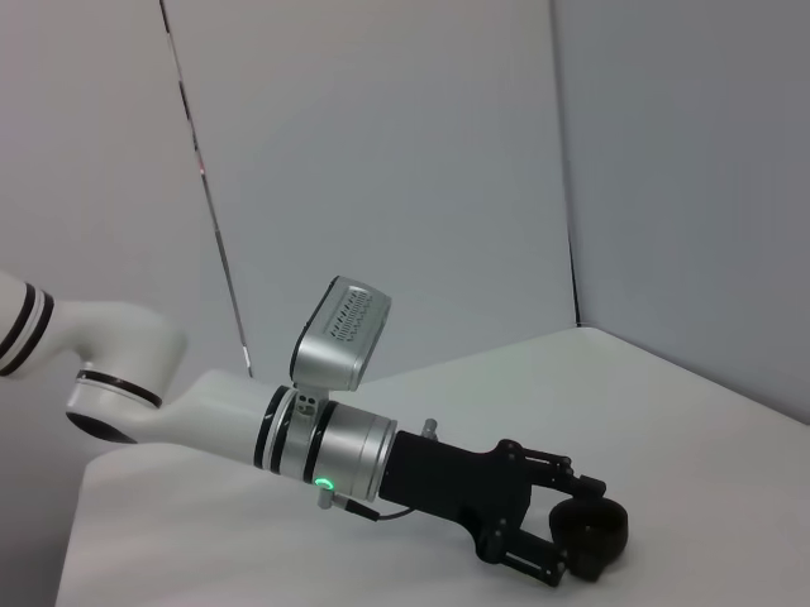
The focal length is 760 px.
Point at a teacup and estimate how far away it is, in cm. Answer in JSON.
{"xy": [594, 531], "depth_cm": 49.4}
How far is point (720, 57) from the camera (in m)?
0.628
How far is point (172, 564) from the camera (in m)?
0.580
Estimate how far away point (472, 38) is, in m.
0.817
